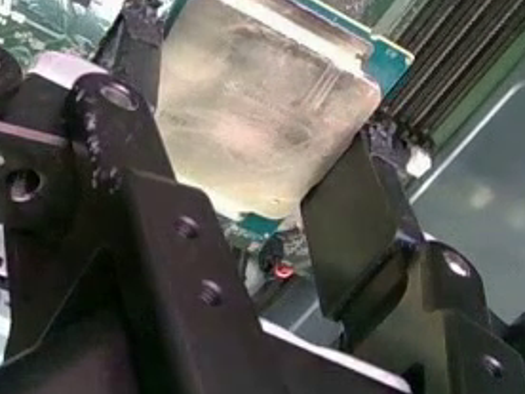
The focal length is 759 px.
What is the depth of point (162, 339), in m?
0.070
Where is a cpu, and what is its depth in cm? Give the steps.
Position in the image: (263, 90)
Opposite edges: (163, 44), (343, 148)
Apparent size = sqrt((343 - 163)**2 + (148 - 44)**2) = 208 px
Real size ~ 4.1 cm
Depth = focal length * real size / apparent size = 759 * 4.1 / 208 = 15.0 cm
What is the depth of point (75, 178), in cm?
10.4
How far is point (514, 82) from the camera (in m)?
0.290
